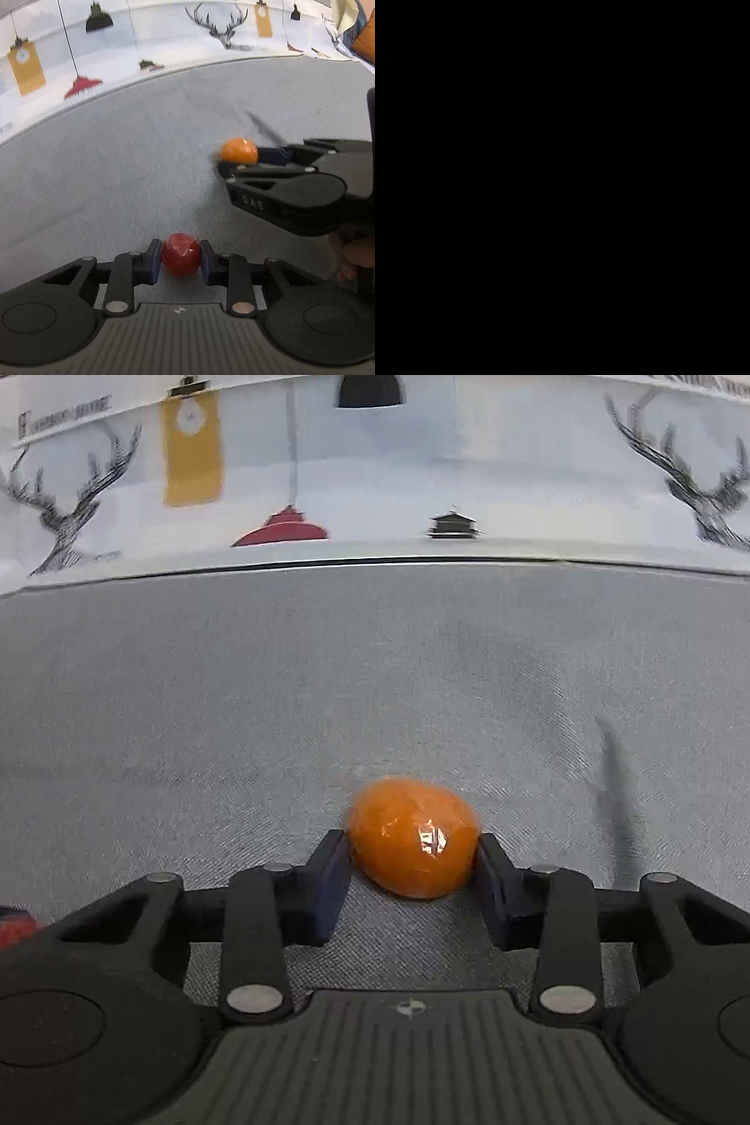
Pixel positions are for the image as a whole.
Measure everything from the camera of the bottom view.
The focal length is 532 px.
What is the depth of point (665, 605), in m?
0.29
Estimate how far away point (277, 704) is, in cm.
22.8
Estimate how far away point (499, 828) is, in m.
0.17
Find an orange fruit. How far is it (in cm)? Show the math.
Pixel: (413, 846)
Edges: (397, 895), (422, 780)
Span in the image = sqrt((422 - 397)**2 + (895 - 780)**2) = 118 px
Real span ~ 3.1 cm
Distance from the camera = focal length * real span / span in the image = 532 * 3.1 / 118 = 14.0 cm
